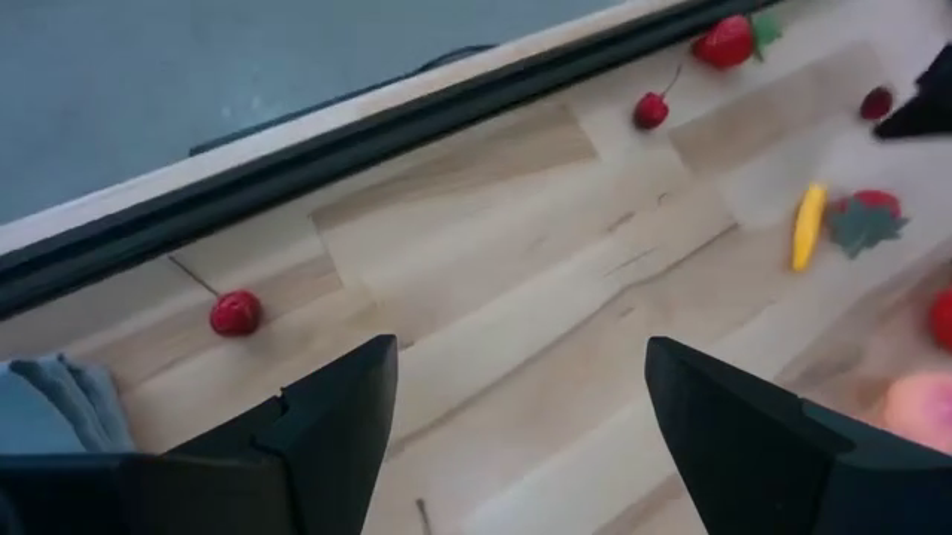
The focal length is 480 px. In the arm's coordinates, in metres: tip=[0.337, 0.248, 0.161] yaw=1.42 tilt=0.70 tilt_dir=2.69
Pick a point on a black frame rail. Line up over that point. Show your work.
Black frame rail: pixel (64, 262)
Where the gripper would land: (431, 395)
Offset right in the picture: about -0.166 m
Offset up in the picture: about 0.052 m
Picture right, in the arm's axes = (cos(yaw), sin(yaw)) = (cos(1.42), sin(1.42)) = (0.150, 0.989)
Picture up, in the arm's axes = (-sin(yaw), cos(yaw)) = (-0.989, 0.150)
Move = offset right * picture right + offset up * picture up = -0.166 * (0.150, 0.989) + 0.052 * (-0.989, 0.150) = (-0.076, -0.156) m
Goal = tip + move = (0.337, 0.248) + (-0.076, -0.156) = (0.261, 0.092) m
Length of the move = sqrt((-0.076)^2 + (-0.156)^2) = 0.174 m
Lined up to begin with (within 0.02 m)? 0.174 >= 0.02, so no
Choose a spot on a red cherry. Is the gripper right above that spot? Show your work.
Red cherry: pixel (235, 311)
Where the gripper would land: (431, 395)
Offset right in the picture: about -0.094 m
Offset up in the picture: about 0.034 m
Picture right, in the arm's axes = (cos(yaw), sin(yaw)) = (cos(1.42), sin(1.42)) = (0.150, 0.989)
Picture up, in the arm's axes = (-sin(yaw), cos(yaw)) = (-0.989, 0.150)
Move = offset right * picture right + offset up * picture up = -0.094 * (0.150, 0.989) + 0.034 * (-0.989, 0.150) = (-0.048, -0.088) m
Goal = tip + move = (0.337, 0.248) + (-0.048, -0.088) = (0.289, 0.160) m
Length of the move = sqrt((-0.048)^2 + (-0.088)^2) = 0.100 m
Lined up (within 0.02 m)? 0.100 >= 0.02, so no
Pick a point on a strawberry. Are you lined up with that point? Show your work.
Strawberry: pixel (725, 46)
Where the gripper would land: (431, 395)
Offset right in the picture: about 0.184 m
Offset up in the picture: about 0.226 m
Picture right, in the arm's axes = (cos(yaw), sin(yaw)) = (cos(1.42), sin(1.42)) = (0.150, 0.989)
Picture up, in the arm's axes = (-sin(yaw), cos(yaw)) = (-0.989, 0.150)
Move = offset right * picture right + offset up * picture up = 0.184 * (0.150, 0.989) + 0.226 * (-0.989, 0.150) = (-0.196, 0.216) m
Goal = tip + move = (0.337, 0.248) + (-0.196, 0.216) = (0.141, 0.464) m
Length of the move = sqrt((-0.196)^2 + 0.216^2) = 0.292 m
Lined up (within 0.02 m)? 0.292 >= 0.02, so no
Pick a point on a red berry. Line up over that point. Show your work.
Red berry: pixel (878, 103)
Where the gripper would land: (431, 395)
Offset right in the picture: about 0.315 m
Offset up in the picture: about 0.209 m
Picture right, in the arm's axes = (cos(yaw), sin(yaw)) = (cos(1.42), sin(1.42)) = (0.150, 0.989)
Picture up, in the arm's axes = (-sin(yaw), cos(yaw)) = (-0.989, 0.150)
Move = offset right * picture right + offset up * picture up = 0.315 * (0.150, 0.989) + 0.209 * (-0.989, 0.150) = (-0.159, 0.343) m
Goal = tip + move = (0.337, 0.248) + (-0.159, 0.343) = (0.178, 0.591) m
Length of the move = sqrt((-0.159)^2 + 0.343^2) = 0.378 m
Lined up to begin with (within 0.02 m)? 0.378 >= 0.02, so no
